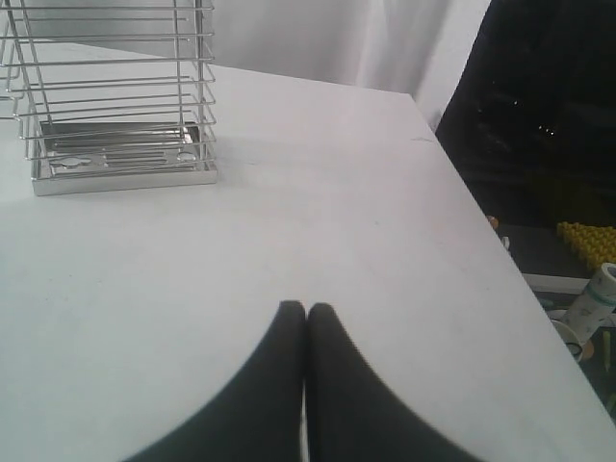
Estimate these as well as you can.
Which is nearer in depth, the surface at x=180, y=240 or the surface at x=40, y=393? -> The surface at x=40, y=393
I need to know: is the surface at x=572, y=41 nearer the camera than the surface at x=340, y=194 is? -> No
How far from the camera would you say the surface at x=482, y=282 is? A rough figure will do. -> ~37 cm
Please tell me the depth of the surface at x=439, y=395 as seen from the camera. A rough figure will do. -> ~28 cm
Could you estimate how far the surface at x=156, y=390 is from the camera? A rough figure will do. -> ~26 cm
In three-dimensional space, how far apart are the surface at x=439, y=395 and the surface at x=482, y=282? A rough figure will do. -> ~12 cm
